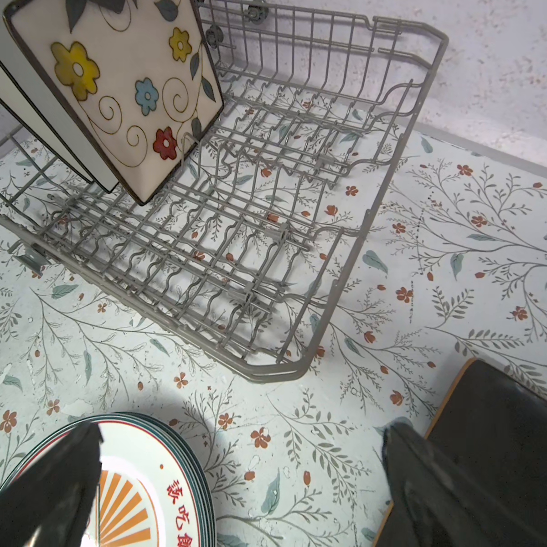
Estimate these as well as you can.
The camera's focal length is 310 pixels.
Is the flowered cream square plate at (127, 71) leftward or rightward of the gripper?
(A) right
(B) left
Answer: B
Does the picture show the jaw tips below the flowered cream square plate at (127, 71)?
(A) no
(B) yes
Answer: B
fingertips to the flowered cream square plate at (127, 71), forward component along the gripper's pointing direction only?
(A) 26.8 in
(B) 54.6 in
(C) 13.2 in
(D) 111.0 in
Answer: C
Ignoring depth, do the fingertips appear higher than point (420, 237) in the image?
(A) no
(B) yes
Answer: A
